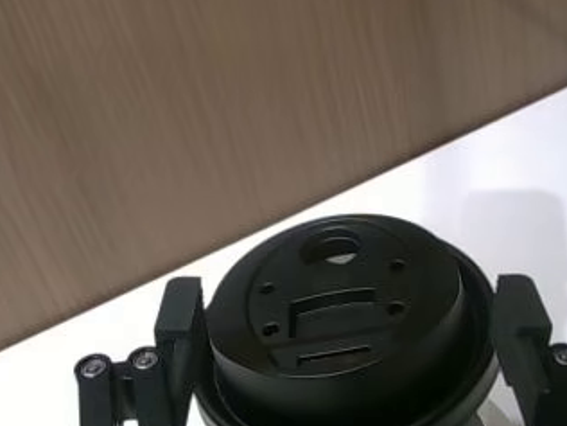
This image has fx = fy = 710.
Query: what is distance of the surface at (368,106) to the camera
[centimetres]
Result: ~41.8 centimetres
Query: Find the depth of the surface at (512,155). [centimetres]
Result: ~42.1 centimetres
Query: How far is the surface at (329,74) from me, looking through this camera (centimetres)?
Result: ~39.7 centimetres
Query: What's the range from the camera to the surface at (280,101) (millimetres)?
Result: ~393 millimetres
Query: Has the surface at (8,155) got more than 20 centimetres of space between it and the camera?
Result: Yes
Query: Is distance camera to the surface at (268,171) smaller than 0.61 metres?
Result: Yes
